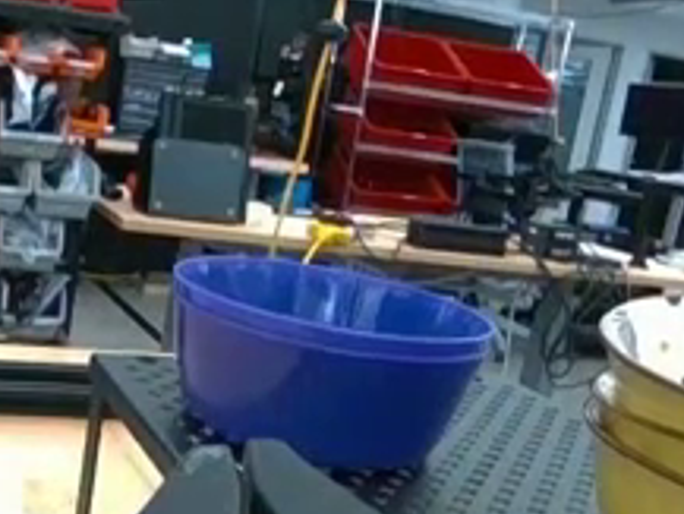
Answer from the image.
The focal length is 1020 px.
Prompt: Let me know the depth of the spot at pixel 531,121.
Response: approx. 4.26m

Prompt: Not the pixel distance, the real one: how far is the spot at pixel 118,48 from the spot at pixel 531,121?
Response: approx. 2.19m

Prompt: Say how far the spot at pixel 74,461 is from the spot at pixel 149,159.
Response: approx. 1.93m

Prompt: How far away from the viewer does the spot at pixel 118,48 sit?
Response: approx. 2.46m

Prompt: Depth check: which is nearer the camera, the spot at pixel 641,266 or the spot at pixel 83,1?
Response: the spot at pixel 83,1

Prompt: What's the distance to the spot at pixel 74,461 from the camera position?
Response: approx. 0.66m

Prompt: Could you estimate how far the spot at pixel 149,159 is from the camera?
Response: approx. 2.53m

